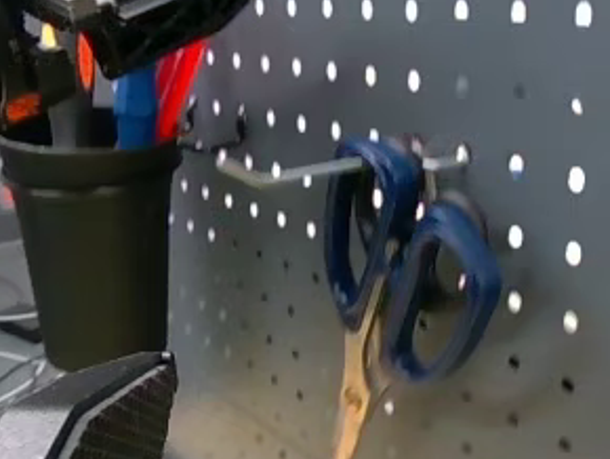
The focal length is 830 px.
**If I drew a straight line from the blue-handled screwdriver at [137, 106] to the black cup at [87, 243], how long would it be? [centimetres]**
roughly 6.1 centimetres

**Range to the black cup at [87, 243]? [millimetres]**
roughly 358 millimetres

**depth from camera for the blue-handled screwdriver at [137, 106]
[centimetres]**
roughly 35.1 centimetres

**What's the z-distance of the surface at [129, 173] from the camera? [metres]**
roughly 0.349 metres

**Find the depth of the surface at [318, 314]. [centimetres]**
roughly 37.8 centimetres

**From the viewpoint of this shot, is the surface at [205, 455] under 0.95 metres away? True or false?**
true

